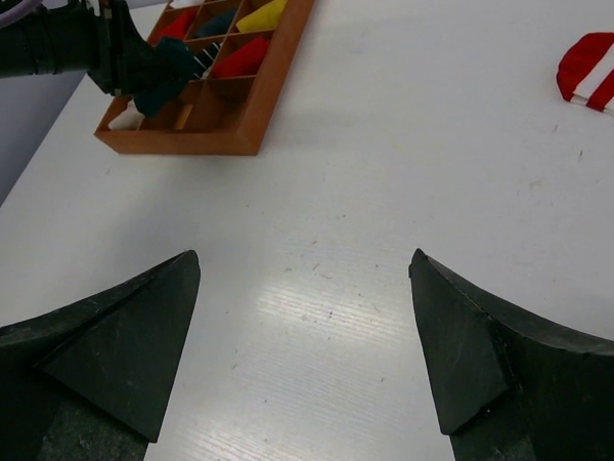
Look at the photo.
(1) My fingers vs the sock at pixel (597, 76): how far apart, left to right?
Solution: right: 26.8 centimetres
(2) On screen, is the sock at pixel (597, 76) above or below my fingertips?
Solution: above
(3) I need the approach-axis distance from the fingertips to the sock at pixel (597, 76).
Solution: 26.1 centimetres
